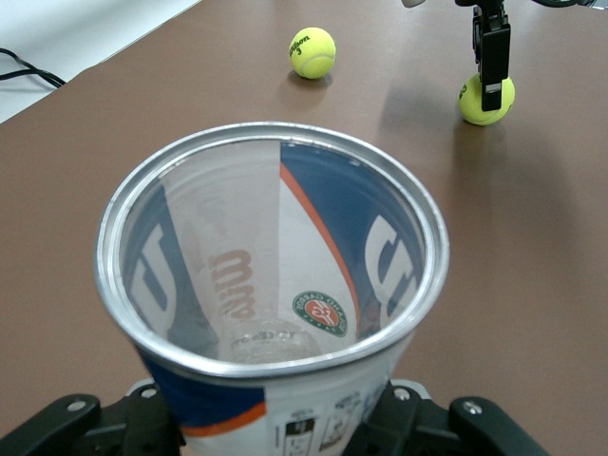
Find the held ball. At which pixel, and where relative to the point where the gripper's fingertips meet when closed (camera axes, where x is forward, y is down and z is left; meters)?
[470,101], offset (0.304, -0.230, -0.220)

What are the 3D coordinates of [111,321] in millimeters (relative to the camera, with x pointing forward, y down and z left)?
(279, 68, 149)

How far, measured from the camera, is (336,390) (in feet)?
0.24

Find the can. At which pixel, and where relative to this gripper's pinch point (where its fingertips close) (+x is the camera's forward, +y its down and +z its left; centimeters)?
(285, 285), offset (-1.2, -4.0, -0.1)

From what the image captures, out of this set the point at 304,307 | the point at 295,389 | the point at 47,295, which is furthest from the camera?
the point at 47,295

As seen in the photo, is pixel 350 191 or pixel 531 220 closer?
pixel 350 191

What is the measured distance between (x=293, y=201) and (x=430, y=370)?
0.681ft

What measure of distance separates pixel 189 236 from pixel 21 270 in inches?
10.75

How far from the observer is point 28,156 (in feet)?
1.29

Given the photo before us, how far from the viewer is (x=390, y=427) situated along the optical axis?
0.304ft

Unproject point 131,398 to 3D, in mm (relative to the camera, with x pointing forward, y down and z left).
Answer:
(111, 51, 53)

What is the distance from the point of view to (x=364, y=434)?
88 millimetres

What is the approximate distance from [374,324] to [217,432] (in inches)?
2.63

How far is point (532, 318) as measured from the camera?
0.30 m

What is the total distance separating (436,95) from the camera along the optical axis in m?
0.53

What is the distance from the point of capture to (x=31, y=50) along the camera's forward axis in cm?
56.1

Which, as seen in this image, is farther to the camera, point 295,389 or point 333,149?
point 333,149

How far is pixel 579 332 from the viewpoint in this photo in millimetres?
299

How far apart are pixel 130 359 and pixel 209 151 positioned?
212mm
